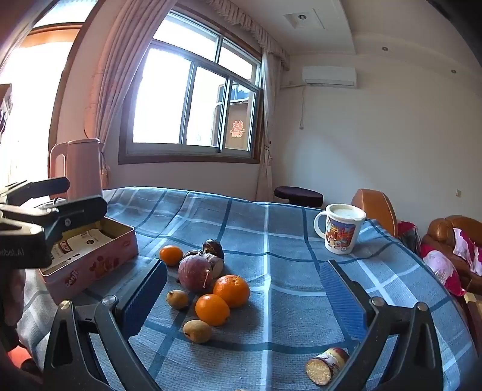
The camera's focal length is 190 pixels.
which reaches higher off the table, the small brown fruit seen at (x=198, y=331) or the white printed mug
the white printed mug

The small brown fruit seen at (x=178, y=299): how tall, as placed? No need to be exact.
2 centimetres

